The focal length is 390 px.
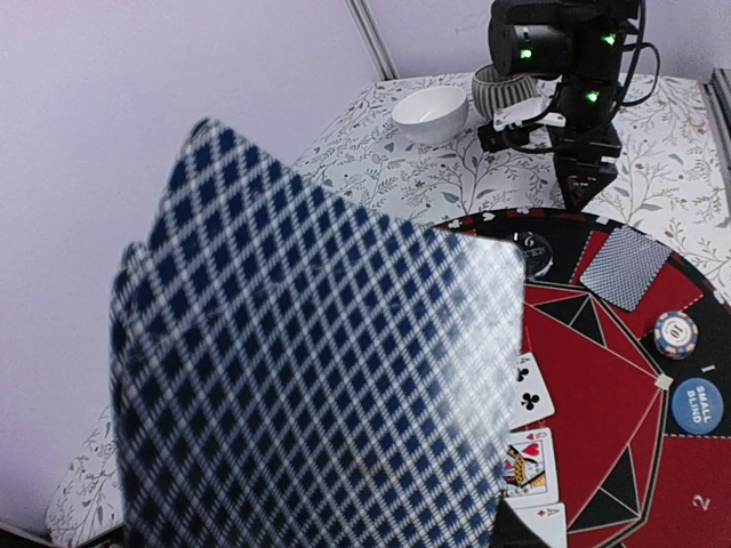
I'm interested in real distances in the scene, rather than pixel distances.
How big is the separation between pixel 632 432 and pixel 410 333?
289 mm

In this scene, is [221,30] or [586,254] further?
[221,30]

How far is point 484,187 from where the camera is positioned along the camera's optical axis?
47.3cm

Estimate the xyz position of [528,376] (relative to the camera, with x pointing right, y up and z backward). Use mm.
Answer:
(139, -90, -299)

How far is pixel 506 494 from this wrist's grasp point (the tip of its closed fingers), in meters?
0.22

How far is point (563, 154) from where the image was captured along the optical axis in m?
0.32

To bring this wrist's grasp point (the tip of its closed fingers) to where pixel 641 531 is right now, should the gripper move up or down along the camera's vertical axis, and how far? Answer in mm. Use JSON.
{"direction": "down", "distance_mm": 133}

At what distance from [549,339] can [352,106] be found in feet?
2.22

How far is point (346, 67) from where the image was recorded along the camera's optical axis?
790 millimetres

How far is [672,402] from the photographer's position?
22.7cm

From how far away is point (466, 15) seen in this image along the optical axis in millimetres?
669

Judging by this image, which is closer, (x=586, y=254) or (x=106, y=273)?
(x=586, y=254)

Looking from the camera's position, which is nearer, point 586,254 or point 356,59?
point 586,254

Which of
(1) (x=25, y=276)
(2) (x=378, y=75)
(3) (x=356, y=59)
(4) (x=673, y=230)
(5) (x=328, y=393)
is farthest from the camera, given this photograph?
(2) (x=378, y=75)

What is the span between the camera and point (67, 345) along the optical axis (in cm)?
44.1

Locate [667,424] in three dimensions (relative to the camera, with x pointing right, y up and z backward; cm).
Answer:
(23.6, -12.0, -22.0)

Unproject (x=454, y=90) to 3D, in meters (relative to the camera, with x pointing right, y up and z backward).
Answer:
(0.142, 0.277, -0.551)

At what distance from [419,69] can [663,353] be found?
31.91 inches

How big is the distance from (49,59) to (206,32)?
26.1cm

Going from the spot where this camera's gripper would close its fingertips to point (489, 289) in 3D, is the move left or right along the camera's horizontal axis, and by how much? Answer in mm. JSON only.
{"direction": "right", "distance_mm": 21}

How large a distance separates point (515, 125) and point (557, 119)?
0.146 ft

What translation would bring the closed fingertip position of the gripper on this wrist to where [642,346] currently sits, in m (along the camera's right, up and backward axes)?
(0.238, -0.014, -0.175)

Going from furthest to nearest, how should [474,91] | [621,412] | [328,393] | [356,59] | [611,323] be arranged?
[356,59]
[474,91]
[611,323]
[621,412]
[328,393]

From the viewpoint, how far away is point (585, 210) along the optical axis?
38.7 centimetres

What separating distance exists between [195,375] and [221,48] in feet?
2.20

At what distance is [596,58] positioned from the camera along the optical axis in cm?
25.4

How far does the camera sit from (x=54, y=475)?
1.368ft
